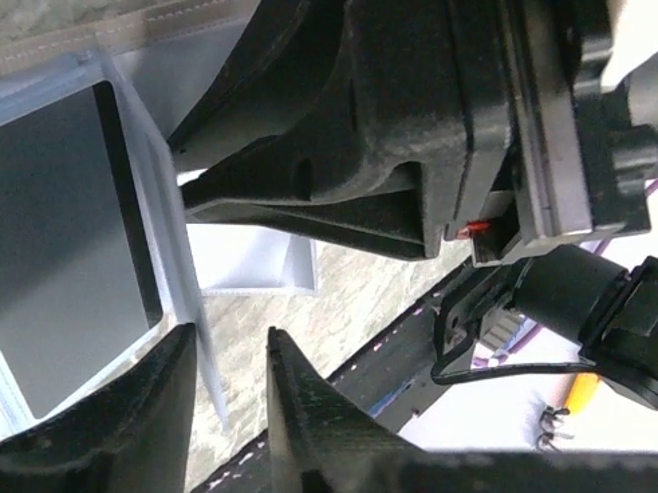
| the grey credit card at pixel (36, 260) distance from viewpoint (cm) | 14 |
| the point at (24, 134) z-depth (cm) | 13 |
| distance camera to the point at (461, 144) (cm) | 7 |
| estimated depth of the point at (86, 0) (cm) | 15 |
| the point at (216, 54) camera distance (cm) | 18 |
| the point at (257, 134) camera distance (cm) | 15 |
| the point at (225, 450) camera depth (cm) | 29 |
